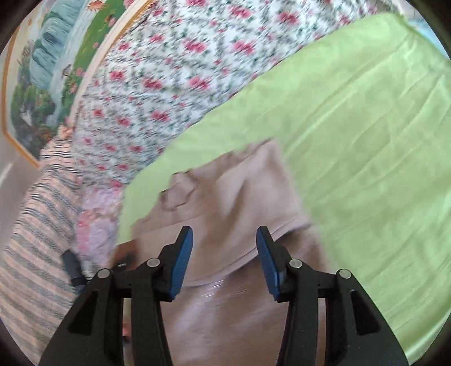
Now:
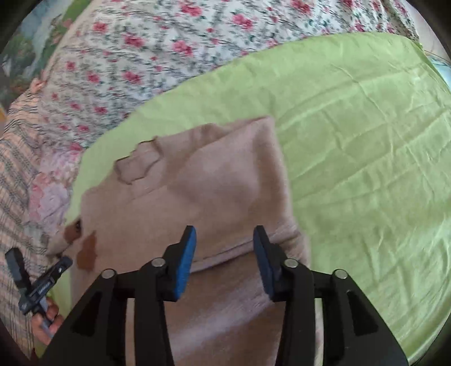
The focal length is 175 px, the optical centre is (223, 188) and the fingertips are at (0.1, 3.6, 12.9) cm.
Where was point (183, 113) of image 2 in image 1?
[215, 141]
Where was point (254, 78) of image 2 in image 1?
[268, 98]
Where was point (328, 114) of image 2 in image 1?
[336, 118]
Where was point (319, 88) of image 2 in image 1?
[325, 95]
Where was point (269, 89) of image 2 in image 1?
[283, 106]
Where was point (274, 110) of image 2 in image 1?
[290, 125]
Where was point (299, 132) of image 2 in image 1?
[314, 140]
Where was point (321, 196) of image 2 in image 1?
[337, 193]
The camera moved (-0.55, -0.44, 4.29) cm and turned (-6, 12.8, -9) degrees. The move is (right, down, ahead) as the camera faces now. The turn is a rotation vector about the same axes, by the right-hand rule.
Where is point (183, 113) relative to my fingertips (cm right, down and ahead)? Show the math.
Same point in image 1: (215, 141)
Lens distortion: small
Corrected for the turn = (215, 141) rotated by (6, -12.8, 9) degrees = (183, 115)
Parallax in y = 115 − 113 = 2 px, too small to triangulate
Depth ≈ 30.8 cm
Right of the camera ≈ -7.7 cm
Down from the camera ≈ -14.5 cm
From the fingertips = (right, down, depth) − fingertips = (-7.7, -14.5, 30.8) − (0.1, 3.6, 12.9) = (-7.8, -18.1, 17.9) cm
Between the fingers? no
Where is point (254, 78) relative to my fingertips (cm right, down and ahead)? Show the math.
Same point in image 1: (268, 98)
Lens distortion: too large to triangulate
Depth ≈ 25.5 cm
Right of the camera ≈ 5.4 cm
Down from the camera ≈ -19.2 cm
From the fingertips = (right, down, depth) − fingertips = (5.4, -19.2, 25.5) − (0.1, 3.6, 12.9) = (5.3, -22.8, 12.6) cm
Between the fingers? no
